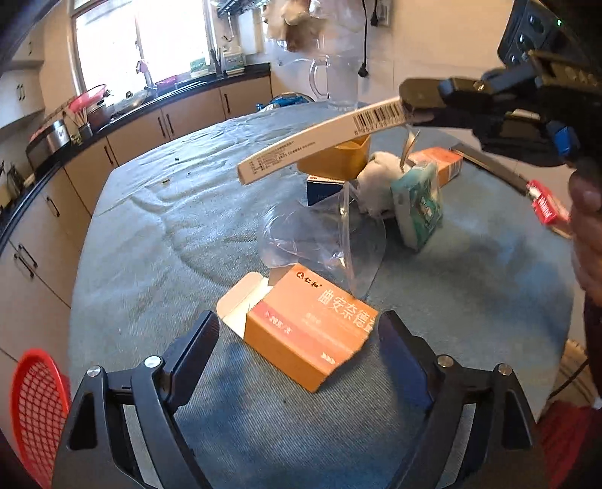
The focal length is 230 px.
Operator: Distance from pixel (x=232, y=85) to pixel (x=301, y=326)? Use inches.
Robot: 59.0 inches.
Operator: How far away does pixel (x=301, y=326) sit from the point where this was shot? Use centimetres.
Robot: 11.3 centimetres.
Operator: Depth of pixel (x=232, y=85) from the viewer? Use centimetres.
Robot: 110.4 centimetres.
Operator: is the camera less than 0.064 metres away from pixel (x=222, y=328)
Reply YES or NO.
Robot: NO.
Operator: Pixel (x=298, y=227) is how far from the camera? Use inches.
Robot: 5.2 inches.
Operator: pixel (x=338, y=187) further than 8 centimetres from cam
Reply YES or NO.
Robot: YES.
